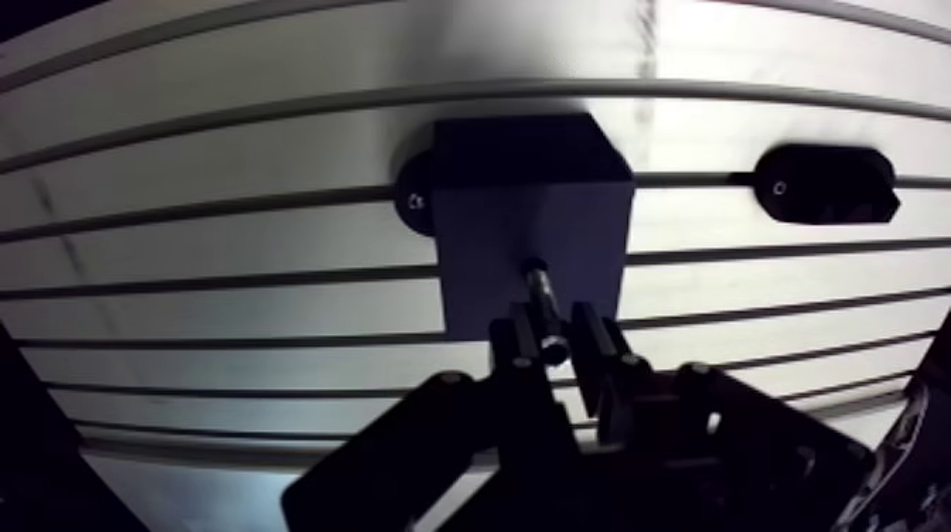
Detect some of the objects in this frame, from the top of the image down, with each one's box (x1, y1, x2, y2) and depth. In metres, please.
- dark blue box: [430, 115, 634, 340]; 0.191 m
- black plastic bracket: [751, 144, 900, 225]; 0.239 m
- black plastic bracket: [393, 150, 434, 238]; 0.252 m

